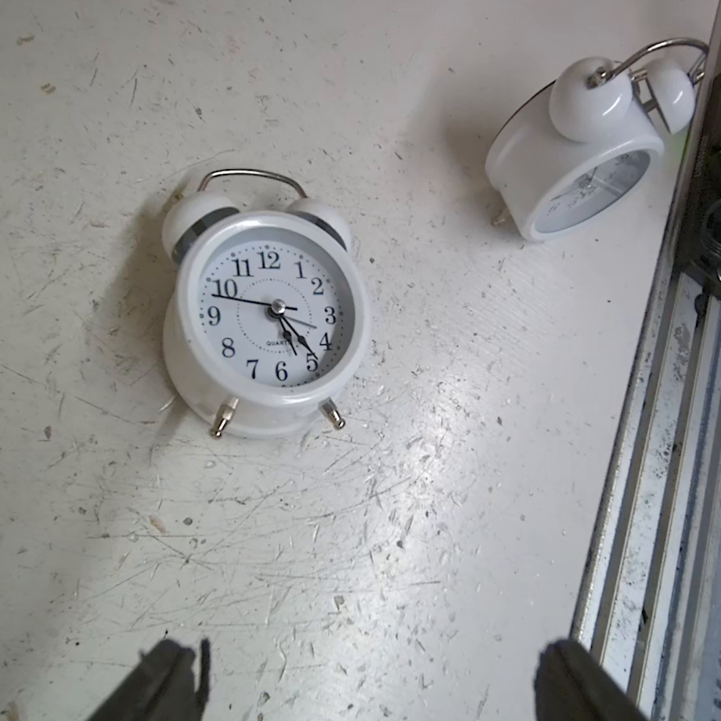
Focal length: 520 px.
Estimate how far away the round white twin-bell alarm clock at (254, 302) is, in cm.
21.0
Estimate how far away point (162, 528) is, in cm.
22.0
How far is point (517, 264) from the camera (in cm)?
32.0
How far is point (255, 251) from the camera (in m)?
0.223
